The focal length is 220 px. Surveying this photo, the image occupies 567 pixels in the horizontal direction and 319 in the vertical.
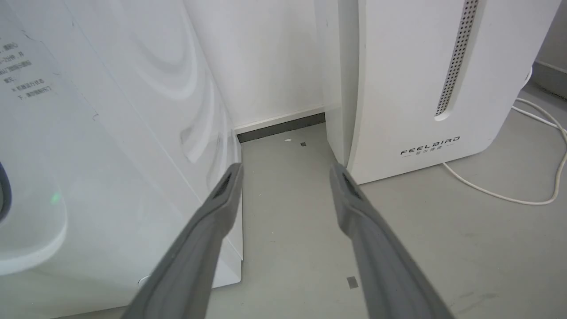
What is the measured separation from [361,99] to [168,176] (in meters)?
0.336

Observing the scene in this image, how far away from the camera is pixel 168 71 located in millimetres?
347

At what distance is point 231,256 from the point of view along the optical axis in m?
0.412

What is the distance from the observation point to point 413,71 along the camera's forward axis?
0.362 m

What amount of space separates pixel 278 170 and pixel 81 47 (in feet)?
1.840

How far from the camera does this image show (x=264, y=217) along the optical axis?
0.575 m

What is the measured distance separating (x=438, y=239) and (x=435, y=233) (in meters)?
0.012

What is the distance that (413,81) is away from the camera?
0.374 m

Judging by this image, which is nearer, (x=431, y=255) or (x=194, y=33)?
(x=431, y=255)

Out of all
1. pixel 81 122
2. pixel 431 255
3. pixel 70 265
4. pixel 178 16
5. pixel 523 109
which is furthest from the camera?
pixel 523 109

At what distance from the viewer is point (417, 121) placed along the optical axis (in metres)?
0.440

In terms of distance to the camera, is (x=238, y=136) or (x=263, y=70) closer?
(x=263, y=70)

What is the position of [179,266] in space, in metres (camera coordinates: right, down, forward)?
(-0.030, 0.031, 0.062)

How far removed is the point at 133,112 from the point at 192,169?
0.421ft

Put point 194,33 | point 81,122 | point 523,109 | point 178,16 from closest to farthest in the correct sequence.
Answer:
point 81,122 < point 178,16 < point 194,33 < point 523,109

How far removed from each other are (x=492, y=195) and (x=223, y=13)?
0.803 metres

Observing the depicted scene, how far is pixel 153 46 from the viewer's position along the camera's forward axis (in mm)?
314

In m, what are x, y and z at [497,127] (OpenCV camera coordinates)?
(0.506, -0.071, 0.496)

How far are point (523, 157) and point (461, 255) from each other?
1.163ft

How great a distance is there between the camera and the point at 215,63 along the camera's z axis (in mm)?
655

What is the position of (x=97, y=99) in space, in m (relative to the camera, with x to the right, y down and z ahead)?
(-0.160, -0.051, 0.183)

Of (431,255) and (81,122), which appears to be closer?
(81,122)

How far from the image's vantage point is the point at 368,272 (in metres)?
0.070
